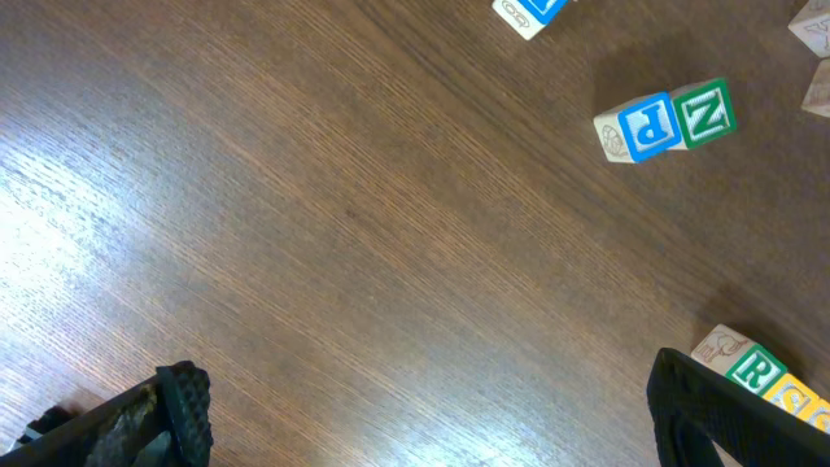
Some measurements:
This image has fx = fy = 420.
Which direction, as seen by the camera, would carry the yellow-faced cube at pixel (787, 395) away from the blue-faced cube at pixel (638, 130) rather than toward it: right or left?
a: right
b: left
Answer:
a
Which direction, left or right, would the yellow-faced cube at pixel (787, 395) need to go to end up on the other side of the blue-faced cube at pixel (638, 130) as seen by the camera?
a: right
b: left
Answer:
b
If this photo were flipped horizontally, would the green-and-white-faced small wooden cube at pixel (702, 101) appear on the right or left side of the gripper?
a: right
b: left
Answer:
b
